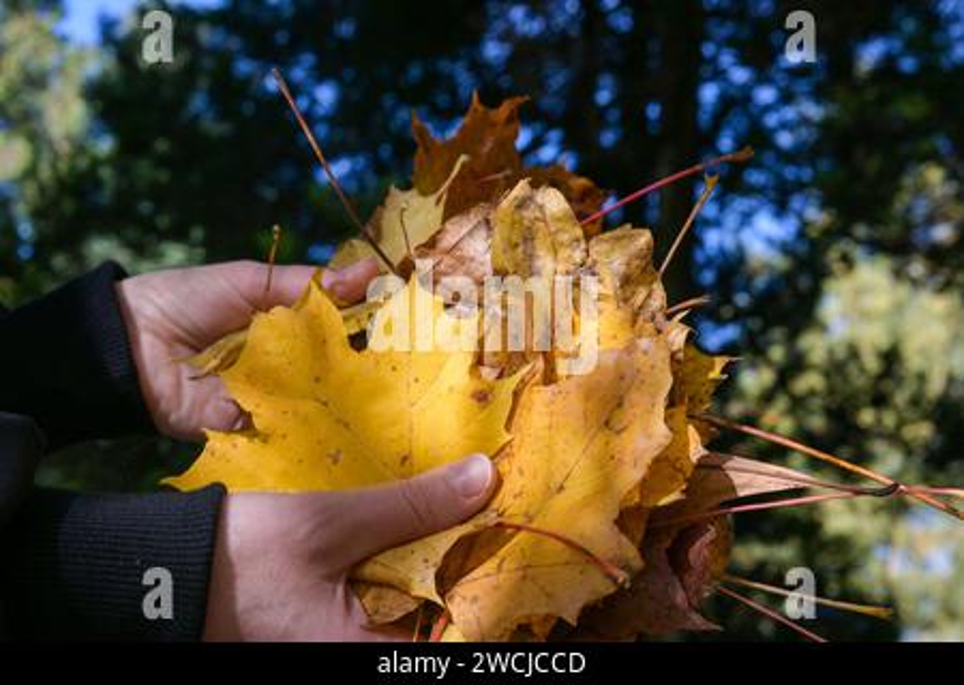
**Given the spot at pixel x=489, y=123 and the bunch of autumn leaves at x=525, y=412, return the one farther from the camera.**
It would be the spot at pixel x=489, y=123.

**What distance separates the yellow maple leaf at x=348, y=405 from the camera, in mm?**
The depth is 590 millimetres.

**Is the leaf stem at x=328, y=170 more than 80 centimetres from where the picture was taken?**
no

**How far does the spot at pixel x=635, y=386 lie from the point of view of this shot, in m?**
It's about 0.551 metres away.

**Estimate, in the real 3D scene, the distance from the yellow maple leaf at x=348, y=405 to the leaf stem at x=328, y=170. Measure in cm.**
approx 10.2 centimetres

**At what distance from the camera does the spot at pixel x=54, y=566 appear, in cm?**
Roughly 60.0 centimetres.

